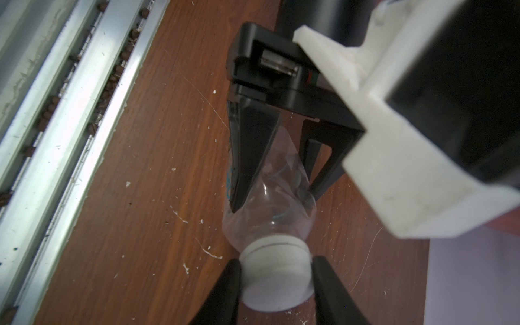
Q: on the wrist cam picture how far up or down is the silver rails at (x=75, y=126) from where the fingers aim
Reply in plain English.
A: Just 0.043m up.
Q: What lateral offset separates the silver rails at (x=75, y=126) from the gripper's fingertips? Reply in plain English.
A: Probably 0.177m left.
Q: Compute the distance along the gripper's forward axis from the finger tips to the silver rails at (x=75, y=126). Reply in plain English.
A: 0.098m.
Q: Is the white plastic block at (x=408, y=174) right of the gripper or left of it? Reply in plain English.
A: That's right.
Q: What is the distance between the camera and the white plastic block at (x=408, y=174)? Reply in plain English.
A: Somewhere near 0.046m.
